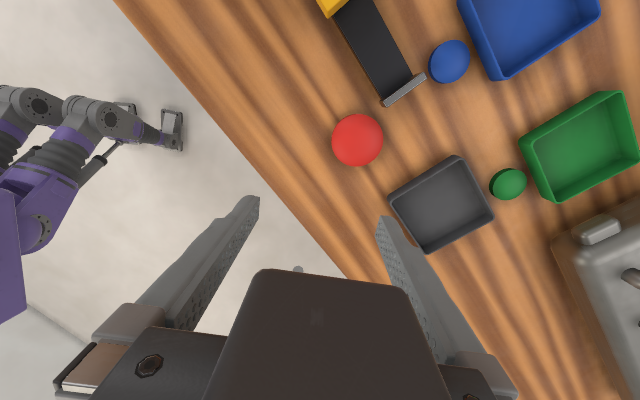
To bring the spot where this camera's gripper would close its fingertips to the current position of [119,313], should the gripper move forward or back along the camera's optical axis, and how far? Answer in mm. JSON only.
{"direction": "back", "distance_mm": 102}

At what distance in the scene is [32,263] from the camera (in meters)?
1.41

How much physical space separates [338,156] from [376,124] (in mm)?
66

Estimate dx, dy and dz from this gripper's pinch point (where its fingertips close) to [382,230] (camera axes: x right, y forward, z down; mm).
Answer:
(40, -13, 8)

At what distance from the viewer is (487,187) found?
1.234 ft

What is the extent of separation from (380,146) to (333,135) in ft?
0.22

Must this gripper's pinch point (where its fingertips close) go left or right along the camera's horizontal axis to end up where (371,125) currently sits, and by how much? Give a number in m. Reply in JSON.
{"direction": "right", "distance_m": 0.070}

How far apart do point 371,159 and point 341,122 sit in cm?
6.7

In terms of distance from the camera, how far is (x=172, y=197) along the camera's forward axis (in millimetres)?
1229

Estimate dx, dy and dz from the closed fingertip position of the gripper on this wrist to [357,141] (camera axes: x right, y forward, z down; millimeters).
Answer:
(52, 166, -91)

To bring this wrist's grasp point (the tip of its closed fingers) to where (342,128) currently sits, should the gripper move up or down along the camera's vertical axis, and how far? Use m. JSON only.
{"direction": "up", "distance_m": 0.108}

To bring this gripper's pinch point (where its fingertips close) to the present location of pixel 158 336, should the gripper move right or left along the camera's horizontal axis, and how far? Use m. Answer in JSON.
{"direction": "left", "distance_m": 0.035}

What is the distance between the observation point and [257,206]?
6.18 inches

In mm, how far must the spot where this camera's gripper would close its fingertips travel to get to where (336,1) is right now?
227

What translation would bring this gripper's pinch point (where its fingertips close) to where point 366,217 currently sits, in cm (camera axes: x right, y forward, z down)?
(7.7, 23.3, 1.7)

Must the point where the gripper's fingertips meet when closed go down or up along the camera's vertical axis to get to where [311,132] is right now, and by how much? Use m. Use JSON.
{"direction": "up", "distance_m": 0.109}

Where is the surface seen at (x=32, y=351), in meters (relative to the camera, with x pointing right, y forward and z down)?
(-1.680, 1.435, 0.885)

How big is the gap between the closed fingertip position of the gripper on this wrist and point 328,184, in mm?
217

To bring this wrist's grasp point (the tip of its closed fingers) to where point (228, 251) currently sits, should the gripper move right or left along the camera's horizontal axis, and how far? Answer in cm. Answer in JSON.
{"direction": "left", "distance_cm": 4.0}

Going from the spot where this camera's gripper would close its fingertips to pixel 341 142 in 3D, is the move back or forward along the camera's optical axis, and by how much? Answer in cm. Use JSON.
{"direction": "forward", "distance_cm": 16.9}
